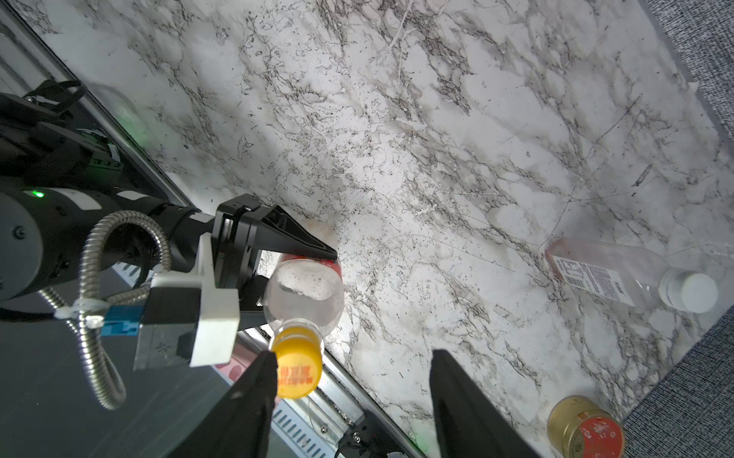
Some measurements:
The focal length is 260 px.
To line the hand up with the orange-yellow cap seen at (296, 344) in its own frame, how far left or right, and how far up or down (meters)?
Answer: 0.034m left, 0.031m down
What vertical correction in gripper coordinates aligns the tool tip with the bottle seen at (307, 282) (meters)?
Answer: 0.043m down
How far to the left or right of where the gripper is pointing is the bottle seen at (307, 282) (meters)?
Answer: 0.041m left
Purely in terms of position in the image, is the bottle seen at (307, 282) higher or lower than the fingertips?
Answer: higher
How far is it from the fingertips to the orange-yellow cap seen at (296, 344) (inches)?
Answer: 2.3in
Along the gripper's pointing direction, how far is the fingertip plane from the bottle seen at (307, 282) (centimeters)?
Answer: 10.0cm
